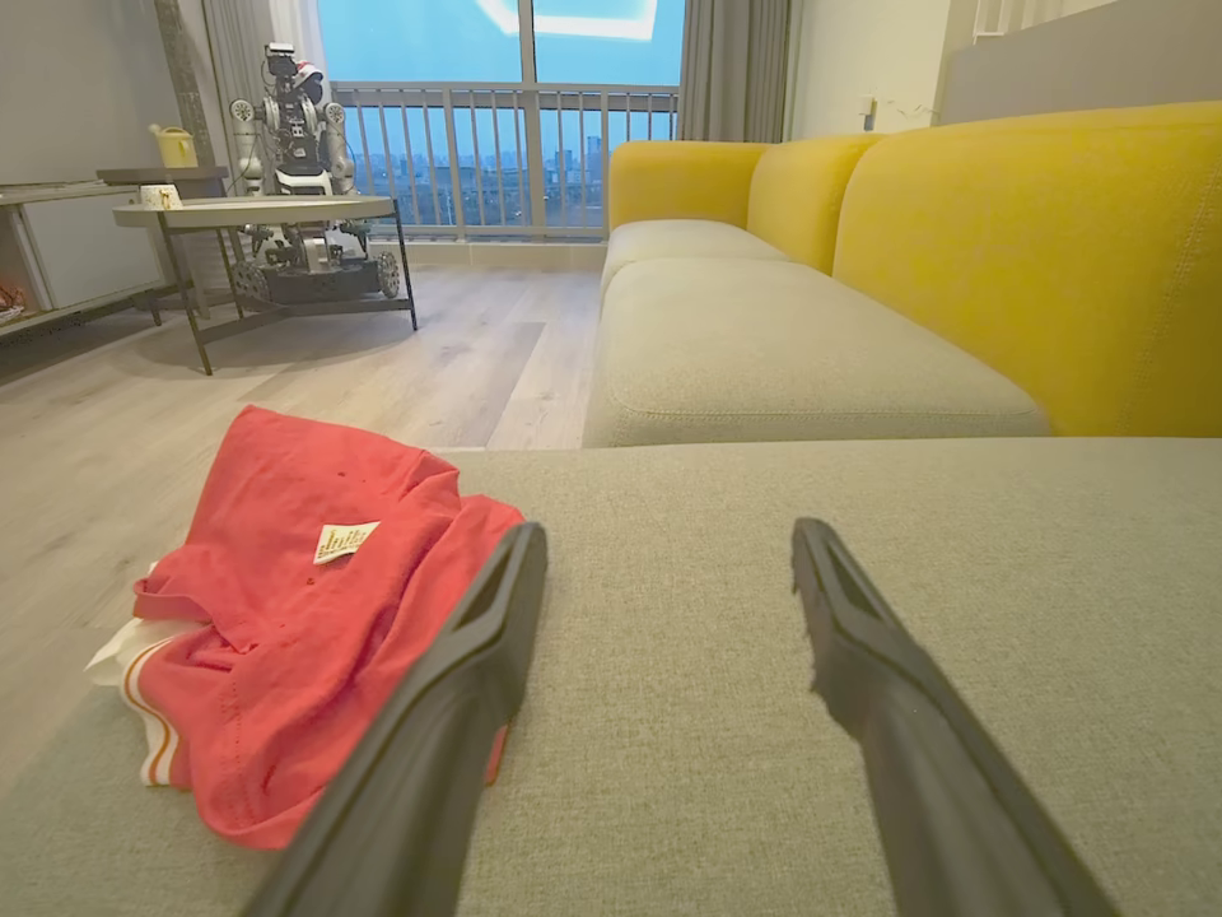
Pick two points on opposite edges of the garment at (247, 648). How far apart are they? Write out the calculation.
Physical span ≈ 18.7 cm
Edges: (157, 773), (397, 444)
Apparent span = √((397 - 157)² + (773 - 444)²) = 407 px
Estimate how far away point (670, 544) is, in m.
0.373
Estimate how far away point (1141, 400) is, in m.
0.701
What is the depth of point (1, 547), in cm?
101.9
